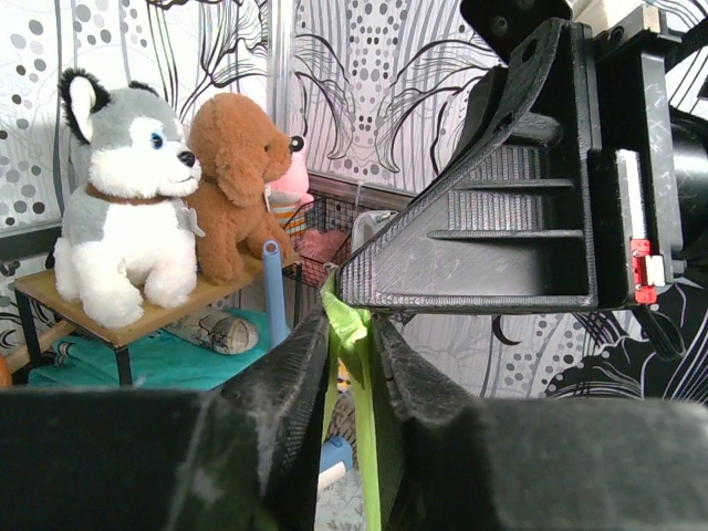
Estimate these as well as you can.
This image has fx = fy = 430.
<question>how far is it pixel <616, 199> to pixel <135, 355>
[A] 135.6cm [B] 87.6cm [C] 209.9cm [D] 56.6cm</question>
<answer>[D] 56.6cm</answer>
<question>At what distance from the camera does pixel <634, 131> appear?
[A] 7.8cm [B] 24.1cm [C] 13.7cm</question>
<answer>[C] 13.7cm</answer>
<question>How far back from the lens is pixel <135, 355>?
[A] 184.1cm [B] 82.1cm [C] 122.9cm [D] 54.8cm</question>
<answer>[D] 54.8cm</answer>
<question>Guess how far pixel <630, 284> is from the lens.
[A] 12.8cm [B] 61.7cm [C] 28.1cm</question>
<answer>[A] 12.8cm</answer>
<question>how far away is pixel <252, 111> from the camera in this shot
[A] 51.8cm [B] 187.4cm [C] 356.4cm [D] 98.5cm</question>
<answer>[A] 51.8cm</answer>
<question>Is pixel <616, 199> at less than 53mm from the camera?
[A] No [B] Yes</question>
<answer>[A] No</answer>
